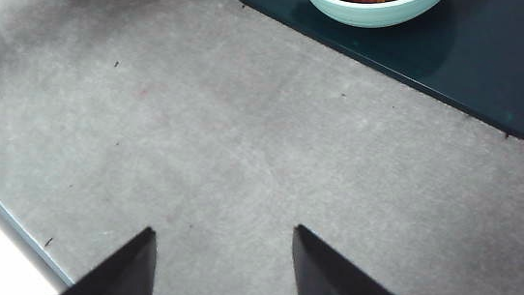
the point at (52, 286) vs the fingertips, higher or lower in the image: lower
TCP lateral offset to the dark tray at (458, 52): right by 16 cm
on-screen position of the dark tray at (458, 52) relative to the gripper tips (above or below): above
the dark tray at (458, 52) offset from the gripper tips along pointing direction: 19 cm
